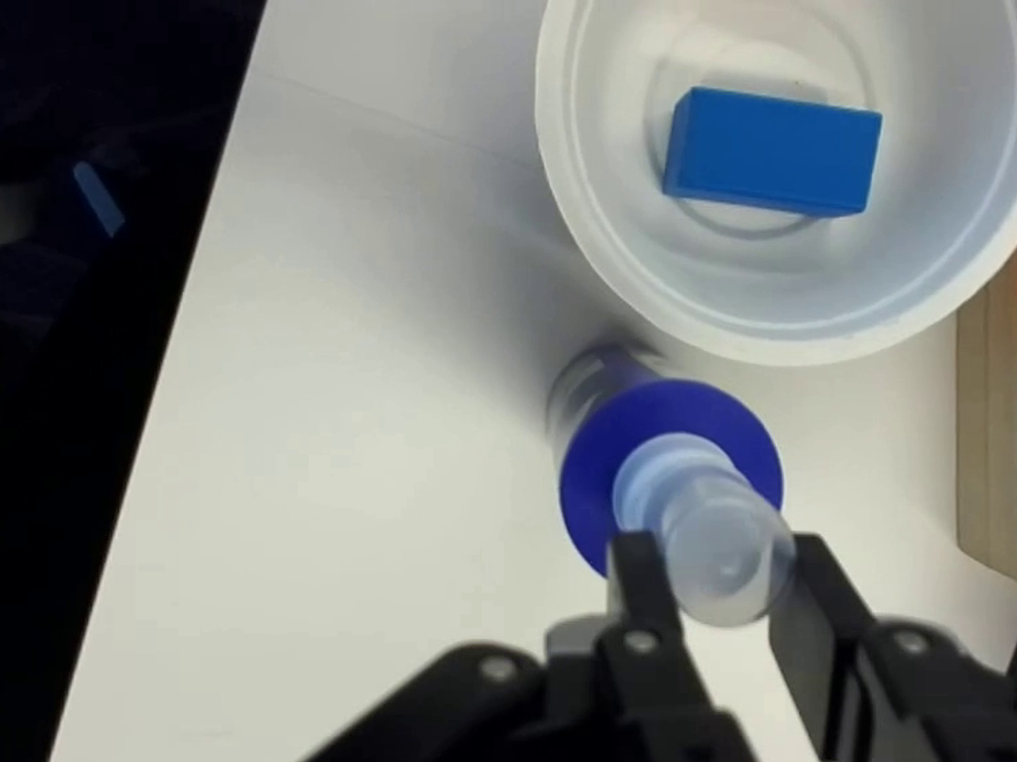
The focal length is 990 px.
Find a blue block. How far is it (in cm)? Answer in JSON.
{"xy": [775, 153], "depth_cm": 30.9}
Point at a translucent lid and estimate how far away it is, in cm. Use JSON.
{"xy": [684, 498], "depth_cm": 18.1}
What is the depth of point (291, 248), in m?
0.34
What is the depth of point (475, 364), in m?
0.35
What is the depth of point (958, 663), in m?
0.12
